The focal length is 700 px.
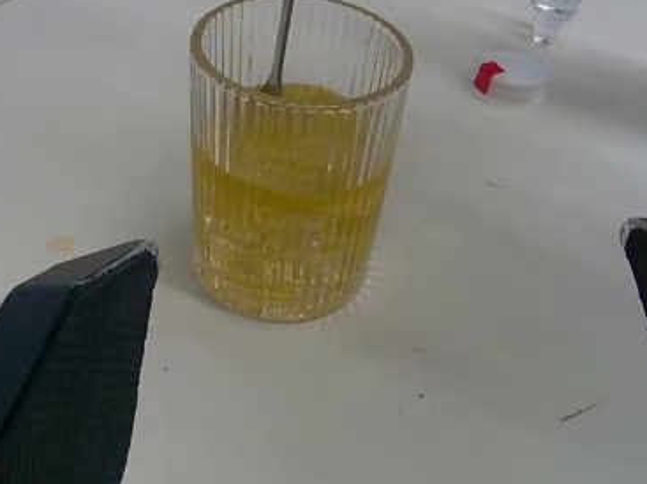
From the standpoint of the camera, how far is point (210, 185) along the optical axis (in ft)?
0.719

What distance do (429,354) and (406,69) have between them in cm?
10.1

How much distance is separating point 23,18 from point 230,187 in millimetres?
237

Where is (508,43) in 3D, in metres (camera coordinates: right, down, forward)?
(0.112, -0.120, 0.412)

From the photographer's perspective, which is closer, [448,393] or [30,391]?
[30,391]

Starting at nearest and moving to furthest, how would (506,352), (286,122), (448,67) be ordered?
(286,122)
(506,352)
(448,67)

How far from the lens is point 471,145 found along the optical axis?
33.6 cm

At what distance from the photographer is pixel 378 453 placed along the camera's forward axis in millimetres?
219

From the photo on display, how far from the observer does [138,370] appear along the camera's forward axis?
9.1 centimetres

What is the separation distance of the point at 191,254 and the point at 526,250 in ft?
0.444

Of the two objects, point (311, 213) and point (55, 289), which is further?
point (311, 213)

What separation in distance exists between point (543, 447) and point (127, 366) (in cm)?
17.4

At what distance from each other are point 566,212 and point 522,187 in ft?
0.074

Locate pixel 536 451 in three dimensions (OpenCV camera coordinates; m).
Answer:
(0.067, 0.066, 0.224)

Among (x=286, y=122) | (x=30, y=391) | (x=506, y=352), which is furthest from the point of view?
(x=506, y=352)

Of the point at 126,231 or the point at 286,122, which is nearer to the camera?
the point at 286,122

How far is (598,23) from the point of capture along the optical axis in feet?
1.453

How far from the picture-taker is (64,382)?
0.069 meters

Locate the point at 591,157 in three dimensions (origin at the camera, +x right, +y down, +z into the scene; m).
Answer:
(0.132, -0.042, 0.339)

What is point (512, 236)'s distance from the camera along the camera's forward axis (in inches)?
11.53

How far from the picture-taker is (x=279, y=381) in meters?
0.235

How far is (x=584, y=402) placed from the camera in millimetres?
238

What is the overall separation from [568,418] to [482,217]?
9.7cm
